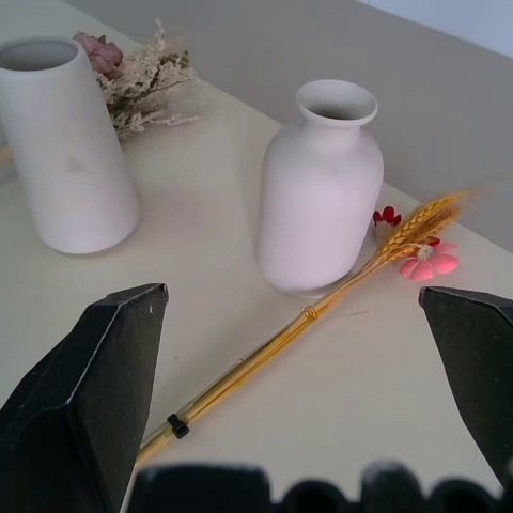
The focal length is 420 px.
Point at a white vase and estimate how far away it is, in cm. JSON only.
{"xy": [82, 198], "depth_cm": 29.4}
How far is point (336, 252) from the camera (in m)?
0.282
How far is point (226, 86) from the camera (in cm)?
53.5
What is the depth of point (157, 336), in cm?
9.8
